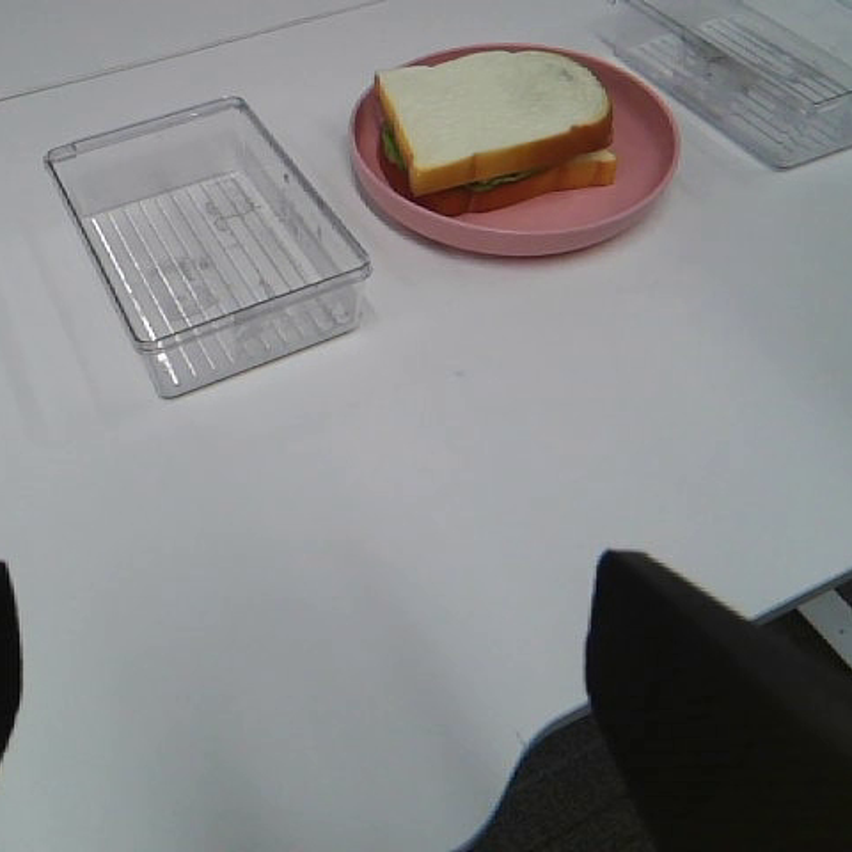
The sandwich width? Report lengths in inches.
5.6 in.
